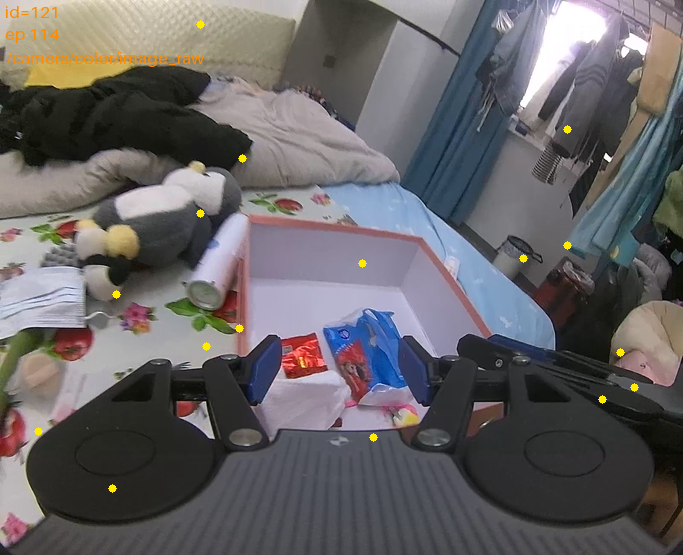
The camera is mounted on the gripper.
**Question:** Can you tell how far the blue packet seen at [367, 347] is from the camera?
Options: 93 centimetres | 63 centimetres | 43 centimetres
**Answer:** 43 centimetres

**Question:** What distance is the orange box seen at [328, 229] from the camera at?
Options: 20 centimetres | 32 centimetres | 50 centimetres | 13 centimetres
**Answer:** 50 centimetres

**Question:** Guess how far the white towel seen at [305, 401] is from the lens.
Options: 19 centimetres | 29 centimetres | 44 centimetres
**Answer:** 29 centimetres

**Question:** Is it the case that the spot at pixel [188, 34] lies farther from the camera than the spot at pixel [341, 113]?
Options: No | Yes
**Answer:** No

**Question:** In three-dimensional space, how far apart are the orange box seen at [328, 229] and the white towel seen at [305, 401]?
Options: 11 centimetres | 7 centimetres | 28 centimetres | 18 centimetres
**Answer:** 28 centimetres

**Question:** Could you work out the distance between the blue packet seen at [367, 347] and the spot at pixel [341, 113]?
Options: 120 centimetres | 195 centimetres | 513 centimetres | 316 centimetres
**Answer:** 195 centimetres

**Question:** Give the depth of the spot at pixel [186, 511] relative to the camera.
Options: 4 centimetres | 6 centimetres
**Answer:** 4 centimetres

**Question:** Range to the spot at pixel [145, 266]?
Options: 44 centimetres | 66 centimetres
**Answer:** 44 centimetres

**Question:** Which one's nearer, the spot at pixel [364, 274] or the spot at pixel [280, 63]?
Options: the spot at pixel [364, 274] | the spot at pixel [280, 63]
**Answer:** the spot at pixel [364, 274]

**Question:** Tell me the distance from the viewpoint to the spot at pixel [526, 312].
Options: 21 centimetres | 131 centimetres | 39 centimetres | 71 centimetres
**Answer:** 71 centimetres

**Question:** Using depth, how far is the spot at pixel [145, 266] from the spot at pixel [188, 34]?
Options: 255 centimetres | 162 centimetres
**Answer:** 162 centimetres

